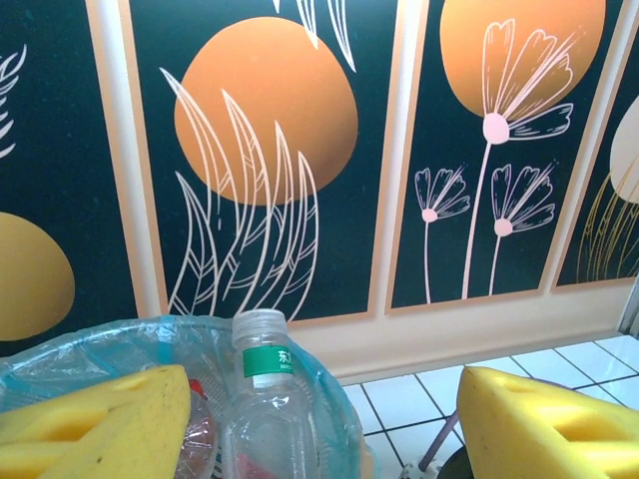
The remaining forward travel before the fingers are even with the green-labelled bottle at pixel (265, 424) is 4 in.
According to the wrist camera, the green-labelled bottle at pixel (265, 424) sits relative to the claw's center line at 5 in down.
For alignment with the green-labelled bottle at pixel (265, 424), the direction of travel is left.
